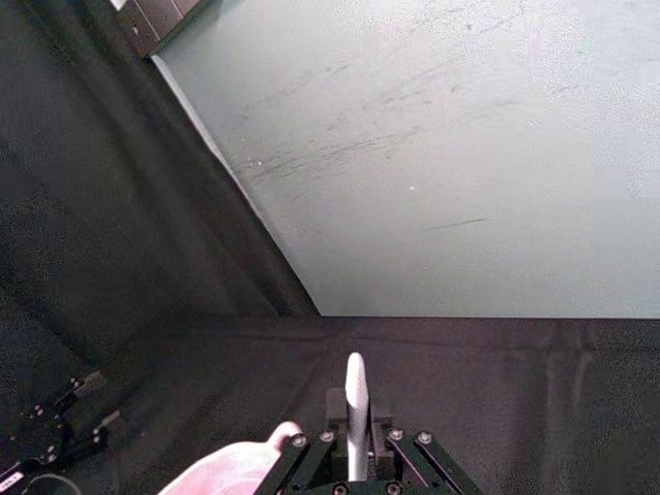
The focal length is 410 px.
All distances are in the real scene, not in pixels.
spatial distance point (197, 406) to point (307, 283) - 565 millimeters
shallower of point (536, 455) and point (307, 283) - point (536, 455)
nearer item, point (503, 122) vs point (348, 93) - point (503, 122)
